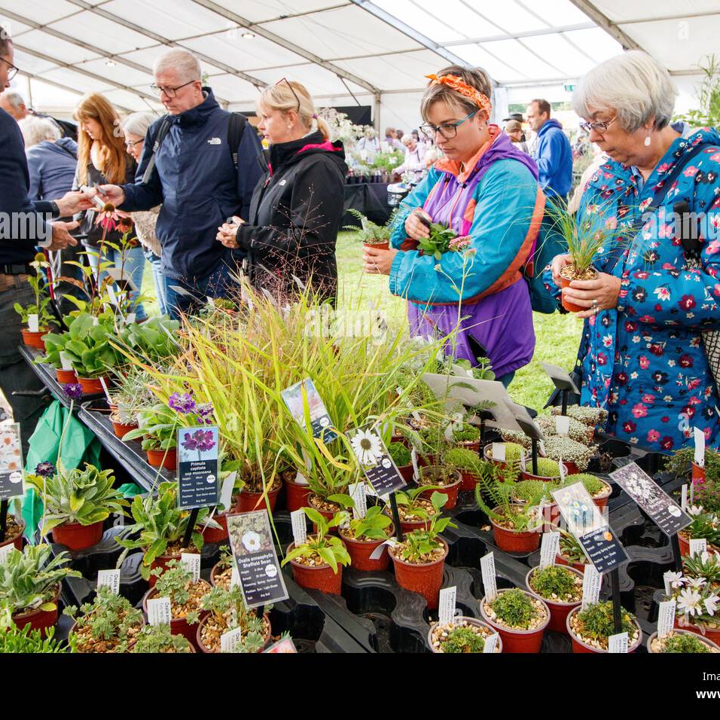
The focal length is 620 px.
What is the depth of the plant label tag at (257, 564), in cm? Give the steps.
Edges: (245, 512), (267, 605)
Real span ≈ 19.2 cm
Span in pixels = √((267 - 245)² + (605 - 512)²) = 96 px
Distance from the camera = focal length · real span / span in pixels = 620 · 19.2 / 96 = 124.0 cm
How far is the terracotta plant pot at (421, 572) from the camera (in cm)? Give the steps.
Edges: (389, 547), (435, 608)
Real span ≈ 17.4 cm
Span in pixels = √((435 - 389)² + (608 - 547)²) = 76 px
Distance from the camera = focal length · real span / span in pixels = 620 · 17.4 / 76 = 141.9 cm
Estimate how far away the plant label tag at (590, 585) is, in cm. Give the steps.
Edges: (592, 563), (590, 604)
Real span ≈ 8.5 cm
Span in pixels = √((592 - 590)² + (604 - 563)²) = 41 px
Distance from the camera = focal length · real span / span in pixels = 620 · 8.5 / 41 = 128.5 cm
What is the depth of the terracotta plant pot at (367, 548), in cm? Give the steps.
Edges: (341, 536), (386, 536)
Real span ≈ 10.9 cm
Span in pixels = 386 - 341 = 45 px
Distance from the camera = focal length · real span / span in pixels = 620 · 10.9 / 45 = 150.2 cm
